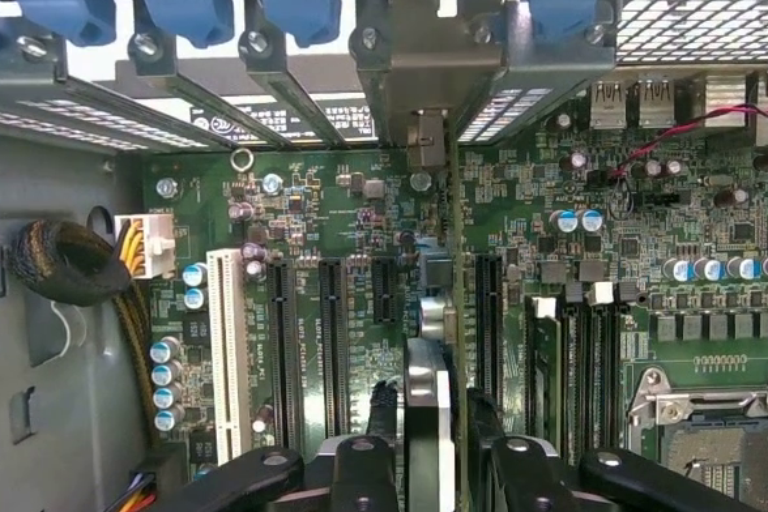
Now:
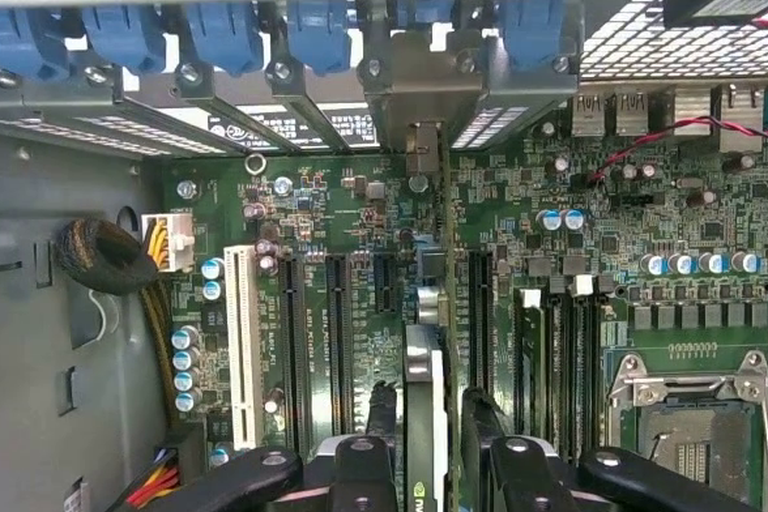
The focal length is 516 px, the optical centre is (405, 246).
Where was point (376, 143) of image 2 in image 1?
[374, 136]
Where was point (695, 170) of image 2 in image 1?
[723, 166]
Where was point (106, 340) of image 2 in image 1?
[72, 355]
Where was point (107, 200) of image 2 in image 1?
[76, 199]
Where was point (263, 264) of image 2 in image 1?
[250, 270]
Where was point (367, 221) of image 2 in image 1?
[365, 222]
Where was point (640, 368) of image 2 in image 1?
[663, 383]
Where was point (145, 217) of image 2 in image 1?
[119, 218]
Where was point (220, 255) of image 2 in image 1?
[202, 260]
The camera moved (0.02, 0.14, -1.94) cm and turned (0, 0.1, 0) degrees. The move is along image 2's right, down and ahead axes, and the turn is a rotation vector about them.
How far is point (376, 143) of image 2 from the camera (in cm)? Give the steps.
In image 1: (374, 136)
Lens distortion: small
Corrected for the turn = (374, 136) rotated by (0, -0.1, 0) degrees = (373, 136)
Parallax in y = 136 − 143 = -7 px, too small to triangulate
Depth by eye ≈ 20.5 cm
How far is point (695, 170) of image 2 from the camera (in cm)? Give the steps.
In image 1: (723, 166)
Lens distortion: small
Corrected for the turn = (723, 166) rotated by (0, -0.1, 0) degrees = (722, 166)
Parallax in x = 722 − 695 = 27 px
Pixels from centre = 722 − 405 = 317 px
Depth = (focal length × move right − pixels from centre × move ahead) / parallax = (516 × 0.02 − 317 × (-1.94)) / 27 = (10.32 − (-614.98)) / 27 = 625.3 / 27 = 23.2 cm
